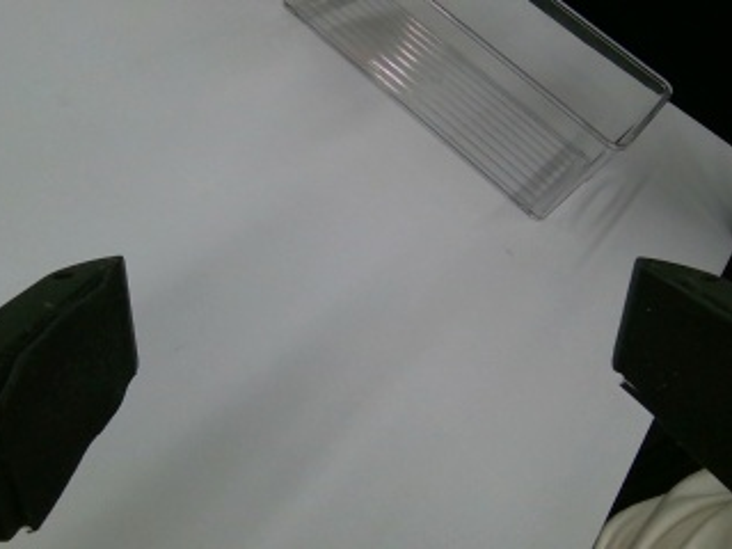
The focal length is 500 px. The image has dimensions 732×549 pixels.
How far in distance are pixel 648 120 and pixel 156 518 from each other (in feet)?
1.102

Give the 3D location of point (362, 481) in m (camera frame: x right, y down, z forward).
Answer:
(-0.002, 0.092, 0.220)

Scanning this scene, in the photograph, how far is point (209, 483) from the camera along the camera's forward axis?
0.655ft

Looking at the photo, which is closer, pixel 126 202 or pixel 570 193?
pixel 126 202

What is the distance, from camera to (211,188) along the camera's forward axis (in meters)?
0.270

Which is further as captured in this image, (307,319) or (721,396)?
(307,319)

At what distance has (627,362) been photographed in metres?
0.091

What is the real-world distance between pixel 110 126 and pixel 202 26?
11.1 centimetres

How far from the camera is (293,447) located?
0.712ft

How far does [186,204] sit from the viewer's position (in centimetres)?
26.0

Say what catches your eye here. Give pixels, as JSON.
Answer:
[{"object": "clear plastic tray", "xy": [497, 108]}]

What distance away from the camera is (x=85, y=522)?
0.180 m

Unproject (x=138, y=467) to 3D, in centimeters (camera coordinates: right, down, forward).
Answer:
(-9.1, 7.8, 19.4)

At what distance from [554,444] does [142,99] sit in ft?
0.979

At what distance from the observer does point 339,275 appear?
26.8 centimetres

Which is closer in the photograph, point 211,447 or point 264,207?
point 211,447

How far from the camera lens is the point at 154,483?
193 mm
